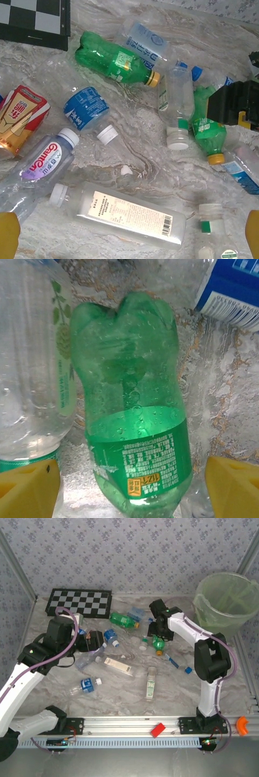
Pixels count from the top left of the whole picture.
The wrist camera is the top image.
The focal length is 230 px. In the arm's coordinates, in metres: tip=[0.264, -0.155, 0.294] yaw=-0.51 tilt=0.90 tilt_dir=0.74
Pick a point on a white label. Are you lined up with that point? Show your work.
White label: at (125, 214)
Going straight down, the gripper lands at: (61, 229)
Offset right in the picture ~ 0.079 m
Offset up in the picture ~ 0.020 m
Picture right, in the arm's axes = (cos(yaw), sin(yaw)) = (cos(-0.51), sin(-0.51)) = (0.873, -0.488)
Picture up, in the arm's axes = (-sin(yaw), cos(yaw)) = (0.488, 0.873)
Move = offset right * picture right + offset up * picture up = 0.079 * (0.873, -0.488) + 0.020 * (0.488, 0.873) = (0.079, -0.021) m
Goal = tip + move = (0.264, -0.155) + (0.079, -0.021) = (0.343, -0.176) m
Length of the move = sqrt(0.079**2 + (-0.021)**2) = 0.082 m
Lined up (within 0.02 m)? 0.082 >= 0.02, so no
